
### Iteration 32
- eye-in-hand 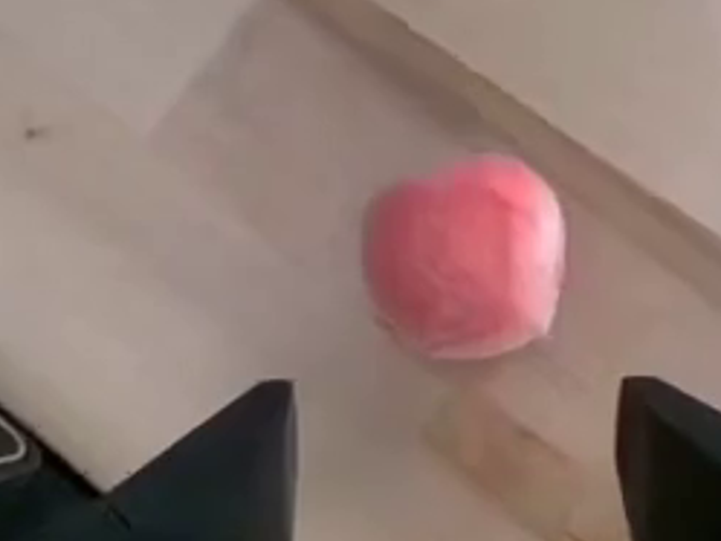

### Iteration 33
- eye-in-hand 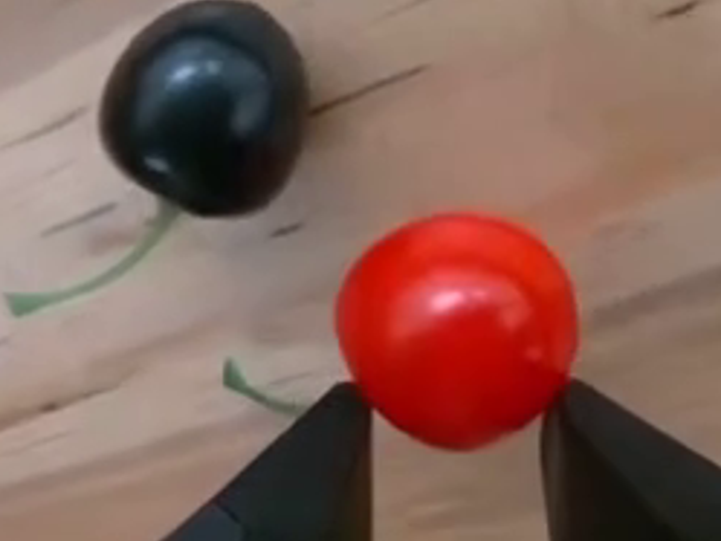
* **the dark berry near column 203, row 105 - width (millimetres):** 22

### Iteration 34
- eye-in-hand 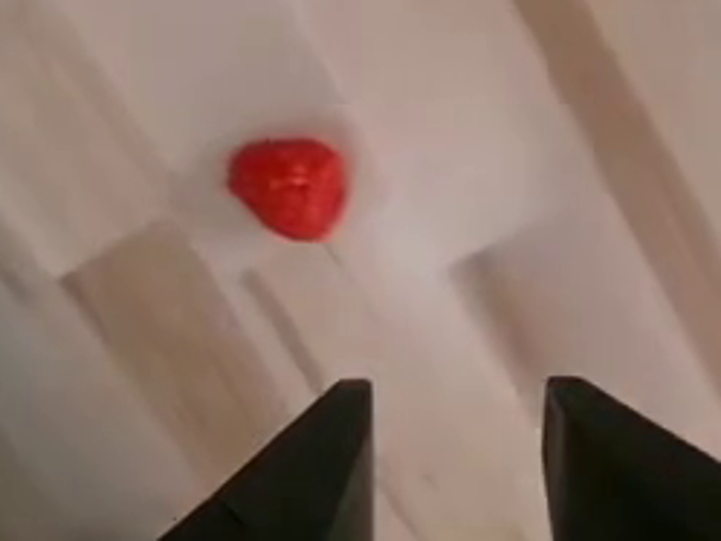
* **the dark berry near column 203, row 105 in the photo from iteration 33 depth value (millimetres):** 103
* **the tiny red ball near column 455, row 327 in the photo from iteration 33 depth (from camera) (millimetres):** 97
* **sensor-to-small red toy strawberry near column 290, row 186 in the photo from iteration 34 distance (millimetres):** 204
